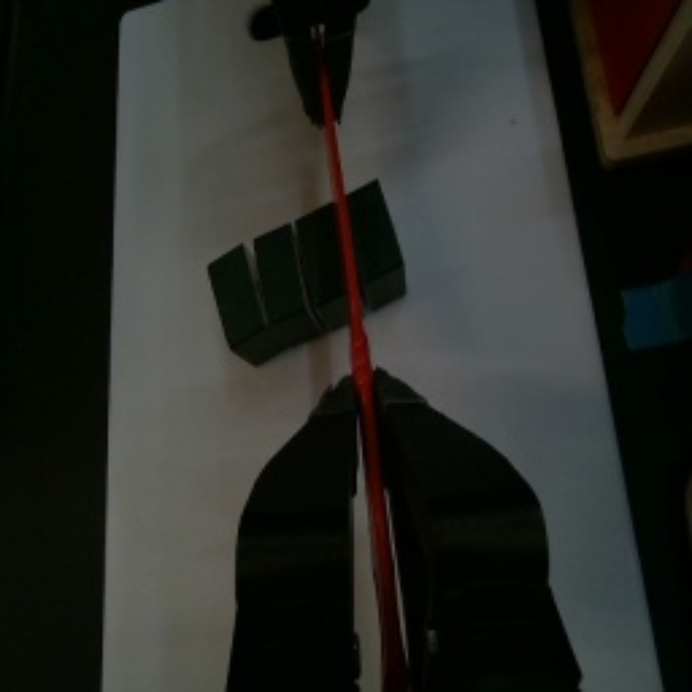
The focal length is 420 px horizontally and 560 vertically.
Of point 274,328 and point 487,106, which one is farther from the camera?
point 487,106

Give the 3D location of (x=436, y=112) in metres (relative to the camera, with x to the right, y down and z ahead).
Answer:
(0.055, -0.111, 0.265)

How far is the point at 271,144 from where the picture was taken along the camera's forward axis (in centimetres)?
27.9

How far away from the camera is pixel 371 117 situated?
0.890 feet

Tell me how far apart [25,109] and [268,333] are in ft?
0.866

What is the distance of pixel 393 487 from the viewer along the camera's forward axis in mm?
107

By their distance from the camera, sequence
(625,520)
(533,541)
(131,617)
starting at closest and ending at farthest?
1. (533,541)
2. (625,520)
3. (131,617)

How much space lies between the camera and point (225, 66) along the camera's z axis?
11.74 inches

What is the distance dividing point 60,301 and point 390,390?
26.5cm

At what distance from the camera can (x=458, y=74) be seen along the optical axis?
0.878ft

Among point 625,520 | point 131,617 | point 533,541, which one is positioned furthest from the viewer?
point 131,617

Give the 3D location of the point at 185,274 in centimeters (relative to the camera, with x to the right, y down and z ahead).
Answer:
(-10.5, -3.5, 27.1)

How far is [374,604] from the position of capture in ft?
0.714

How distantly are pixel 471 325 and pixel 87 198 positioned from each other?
26.9 cm

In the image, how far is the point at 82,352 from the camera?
0.272m

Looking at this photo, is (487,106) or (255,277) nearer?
(255,277)

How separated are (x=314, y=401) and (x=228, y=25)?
219 millimetres

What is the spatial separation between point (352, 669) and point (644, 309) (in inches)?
8.96

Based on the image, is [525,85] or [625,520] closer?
[625,520]

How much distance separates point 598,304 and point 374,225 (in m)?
0.126

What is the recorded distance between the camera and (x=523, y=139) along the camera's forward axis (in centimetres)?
25.2

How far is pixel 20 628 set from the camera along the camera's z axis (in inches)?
9.59

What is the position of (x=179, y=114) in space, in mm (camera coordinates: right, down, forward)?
(-119, -123, 296)
